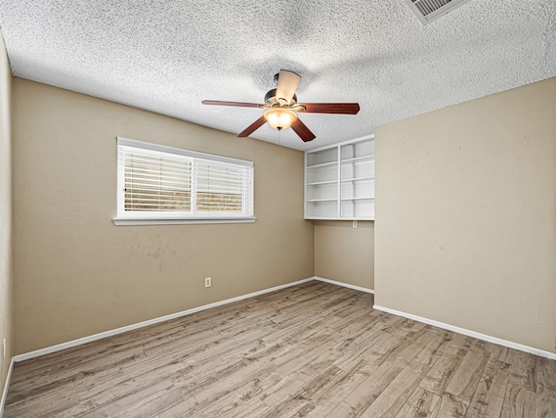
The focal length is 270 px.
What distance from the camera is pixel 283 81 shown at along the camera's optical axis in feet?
6.23

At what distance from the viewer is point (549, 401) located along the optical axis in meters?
1.81

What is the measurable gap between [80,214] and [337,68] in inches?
106

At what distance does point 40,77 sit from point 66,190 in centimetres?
98

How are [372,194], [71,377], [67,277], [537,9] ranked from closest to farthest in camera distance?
[537,9]
[71,377]
[67,277]
[372,194]

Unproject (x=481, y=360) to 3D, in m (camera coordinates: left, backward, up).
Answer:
(-1.75, -2.31, -1.30)

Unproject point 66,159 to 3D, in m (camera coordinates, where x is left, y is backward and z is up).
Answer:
(1.98, -2.48, 0.47)

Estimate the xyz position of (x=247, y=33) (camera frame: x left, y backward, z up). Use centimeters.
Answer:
(20, -174, 114)

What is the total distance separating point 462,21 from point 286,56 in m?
1.11

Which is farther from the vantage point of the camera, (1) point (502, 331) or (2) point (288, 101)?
(1) point (502, 331)

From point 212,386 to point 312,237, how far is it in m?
3.39

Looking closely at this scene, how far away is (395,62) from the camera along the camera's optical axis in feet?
6.81

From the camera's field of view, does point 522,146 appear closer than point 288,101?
No

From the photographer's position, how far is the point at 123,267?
9.25 ft

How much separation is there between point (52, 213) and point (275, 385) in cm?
243

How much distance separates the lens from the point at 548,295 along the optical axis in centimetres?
235

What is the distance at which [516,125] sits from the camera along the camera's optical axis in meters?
2.52

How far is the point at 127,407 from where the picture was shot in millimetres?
1745

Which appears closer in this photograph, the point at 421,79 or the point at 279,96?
the point at 279,96

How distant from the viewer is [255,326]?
2997 mm

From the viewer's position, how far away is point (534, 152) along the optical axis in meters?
2.43

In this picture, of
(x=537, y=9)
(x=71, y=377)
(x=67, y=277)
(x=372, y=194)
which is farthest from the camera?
(x=372, y=194)

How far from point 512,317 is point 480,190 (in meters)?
1.23
